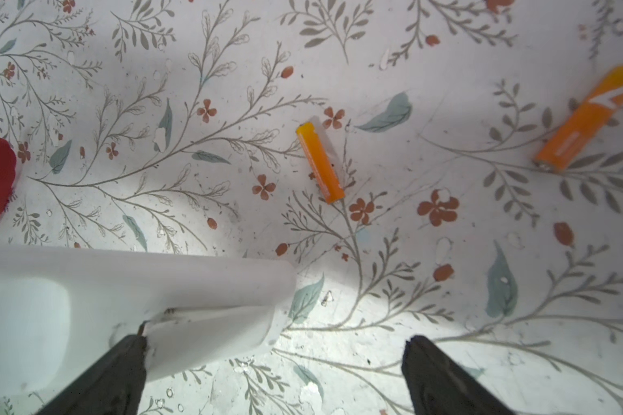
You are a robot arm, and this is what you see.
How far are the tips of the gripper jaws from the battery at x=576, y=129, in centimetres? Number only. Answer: 14.3
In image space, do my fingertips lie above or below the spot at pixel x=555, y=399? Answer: above
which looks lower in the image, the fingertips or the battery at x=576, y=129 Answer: the fingertips
